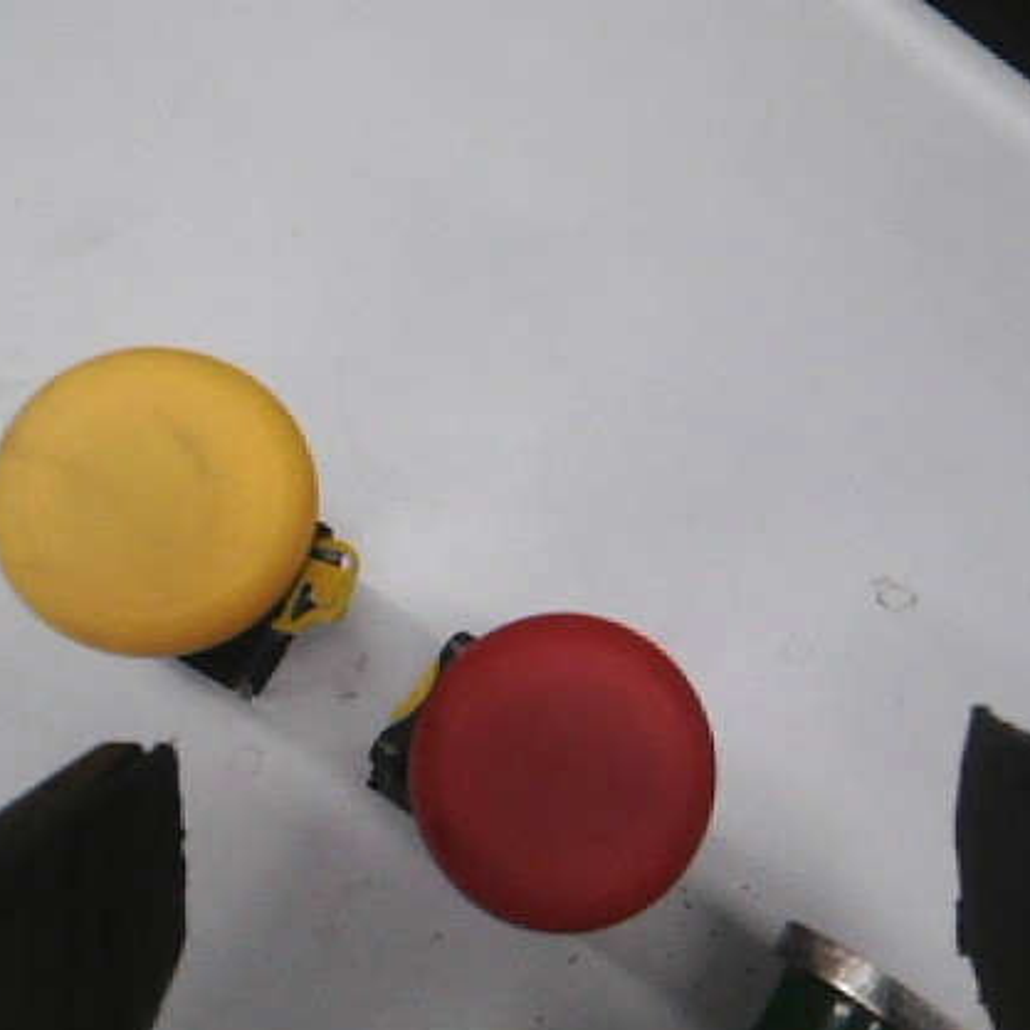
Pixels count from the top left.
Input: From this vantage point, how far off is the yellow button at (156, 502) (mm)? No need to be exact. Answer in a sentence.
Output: The depth is 148 mm.
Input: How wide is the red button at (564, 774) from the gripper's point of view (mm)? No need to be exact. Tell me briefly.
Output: About 39 mm, judging by the image.
